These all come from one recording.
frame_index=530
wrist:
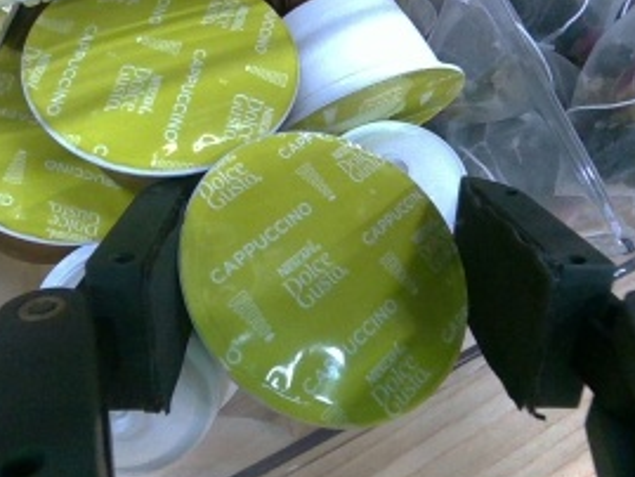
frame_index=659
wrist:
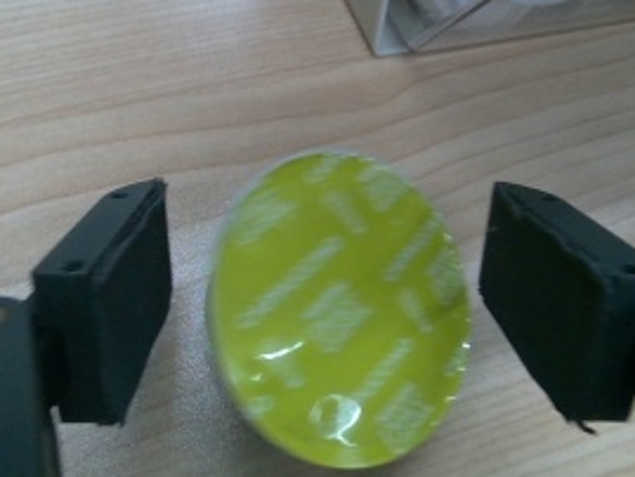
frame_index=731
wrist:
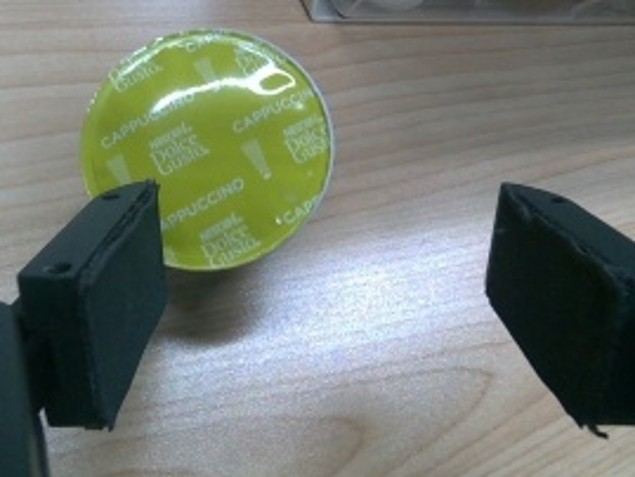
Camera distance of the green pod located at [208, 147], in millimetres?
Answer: approximately 98 millimeters
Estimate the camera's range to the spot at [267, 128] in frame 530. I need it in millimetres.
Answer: approximately 96 millimeters
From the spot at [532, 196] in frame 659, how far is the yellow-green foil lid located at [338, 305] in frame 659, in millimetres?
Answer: approximately 41 millimeters
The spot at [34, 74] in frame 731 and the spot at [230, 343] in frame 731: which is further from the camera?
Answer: the spot at [34, 74] in frame 731
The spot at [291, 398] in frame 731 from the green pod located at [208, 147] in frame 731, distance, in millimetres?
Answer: approximately 60 millimeters
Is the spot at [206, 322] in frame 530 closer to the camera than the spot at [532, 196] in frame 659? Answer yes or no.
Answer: yes
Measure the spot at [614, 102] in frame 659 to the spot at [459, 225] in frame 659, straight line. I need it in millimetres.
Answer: approximately 77 millimeters
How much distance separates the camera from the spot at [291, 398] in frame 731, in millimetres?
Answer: approximately 119 millimeters
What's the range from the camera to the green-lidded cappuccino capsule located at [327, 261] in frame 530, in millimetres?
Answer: approximately 77 millimeters
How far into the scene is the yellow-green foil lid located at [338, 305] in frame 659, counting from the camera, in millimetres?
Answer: approximately 87 millimeters
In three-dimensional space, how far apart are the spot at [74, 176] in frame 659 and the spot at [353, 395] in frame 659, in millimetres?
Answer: approximately 90 millimeters
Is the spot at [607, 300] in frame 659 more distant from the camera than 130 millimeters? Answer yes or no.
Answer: no
